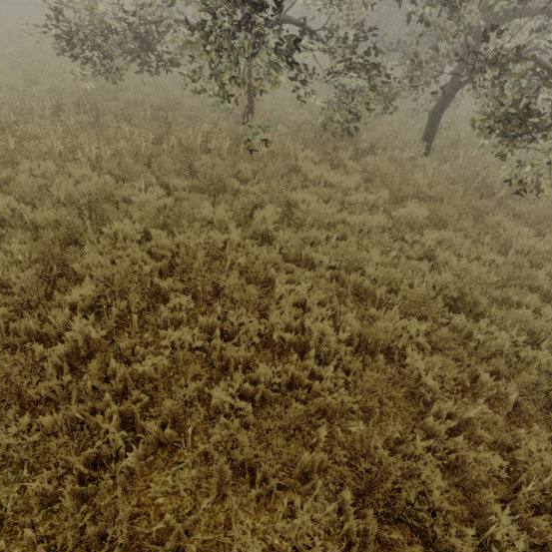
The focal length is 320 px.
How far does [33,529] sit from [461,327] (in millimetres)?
5645

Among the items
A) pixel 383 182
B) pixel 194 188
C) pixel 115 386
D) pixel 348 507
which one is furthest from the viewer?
pixel 383 182

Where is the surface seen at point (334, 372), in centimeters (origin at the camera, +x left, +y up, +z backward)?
(-72, -121, -395)

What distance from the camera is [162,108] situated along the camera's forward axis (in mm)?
10994

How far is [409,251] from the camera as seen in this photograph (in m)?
6.29

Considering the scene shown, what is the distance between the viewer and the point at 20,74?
12.2 m

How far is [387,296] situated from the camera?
16.9 feet

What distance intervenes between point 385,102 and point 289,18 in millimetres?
3314

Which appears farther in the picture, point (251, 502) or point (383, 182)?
point (383, 182)

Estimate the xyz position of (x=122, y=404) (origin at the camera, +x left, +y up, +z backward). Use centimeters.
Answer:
(166, -139, -332)

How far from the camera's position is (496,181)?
9.27 metres

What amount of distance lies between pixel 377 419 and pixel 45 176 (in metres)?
7.77

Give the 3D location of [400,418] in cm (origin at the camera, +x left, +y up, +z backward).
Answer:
(-151, -174, -388)

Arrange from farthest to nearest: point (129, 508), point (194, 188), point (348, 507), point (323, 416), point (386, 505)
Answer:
point (194, 188)
point (323, 416)
point (386, 505)
point (348, 507)
point (129, 508)

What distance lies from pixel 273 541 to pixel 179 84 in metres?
16.8

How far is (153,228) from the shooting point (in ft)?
19.4

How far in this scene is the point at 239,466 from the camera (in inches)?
126

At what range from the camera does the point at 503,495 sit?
11.1 feet

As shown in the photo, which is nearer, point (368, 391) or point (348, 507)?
point (348, 507)

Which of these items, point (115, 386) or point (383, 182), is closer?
point (115, 386)

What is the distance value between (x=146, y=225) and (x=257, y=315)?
2967mm

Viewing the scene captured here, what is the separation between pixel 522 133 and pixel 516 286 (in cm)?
325

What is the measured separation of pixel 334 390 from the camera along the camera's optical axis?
12.3ft
